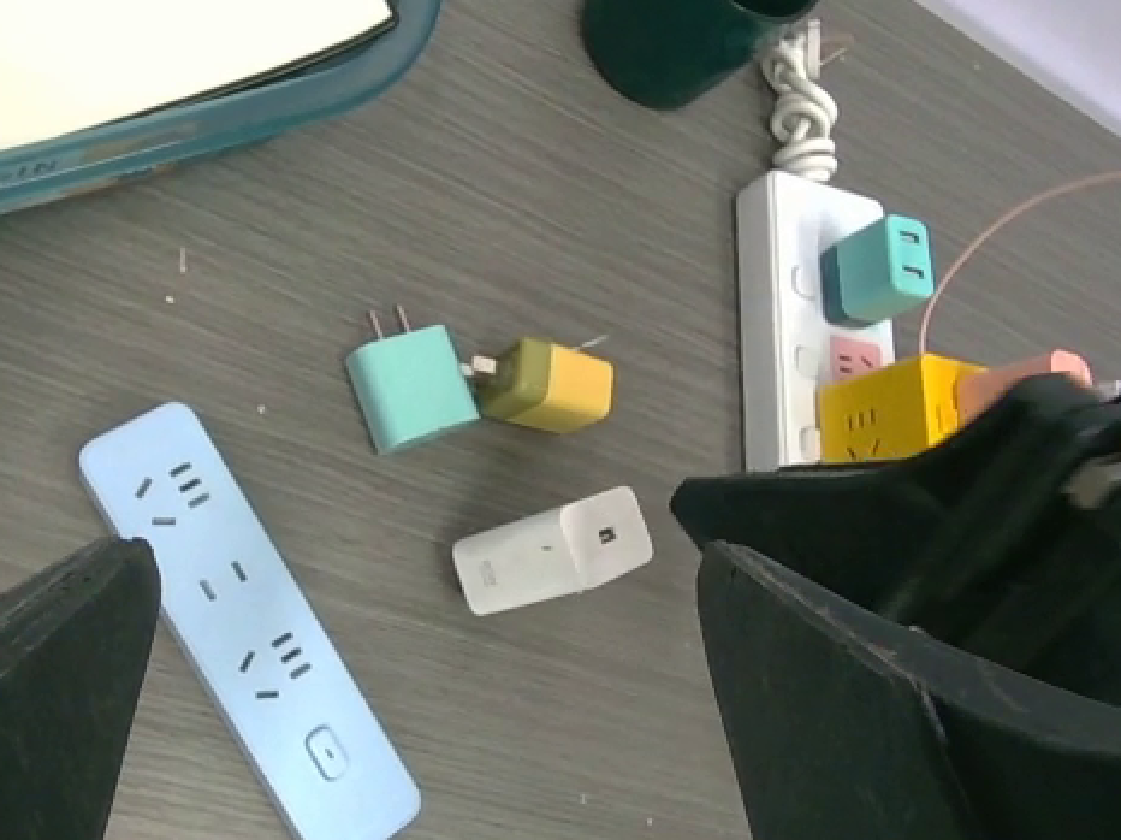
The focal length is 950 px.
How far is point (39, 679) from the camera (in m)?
0.106
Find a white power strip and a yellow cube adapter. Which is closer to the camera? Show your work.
White power strip: pixel (239, 614), depth: about 32.8 cm
Yellow cube adapter: pixel (544, 386), depth: about 37.9 cm
Compare the depths: 32.8 < 37.9
Answer: white power strip
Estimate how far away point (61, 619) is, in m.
0.112
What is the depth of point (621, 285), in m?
0.458
